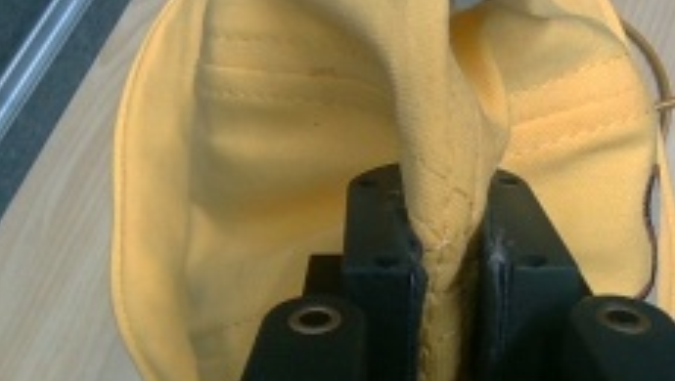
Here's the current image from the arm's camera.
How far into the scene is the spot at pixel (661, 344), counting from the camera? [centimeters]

about 6.7 cm

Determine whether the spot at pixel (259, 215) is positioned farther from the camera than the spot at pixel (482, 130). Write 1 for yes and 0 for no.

1

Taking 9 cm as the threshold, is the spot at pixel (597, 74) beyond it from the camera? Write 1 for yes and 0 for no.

1

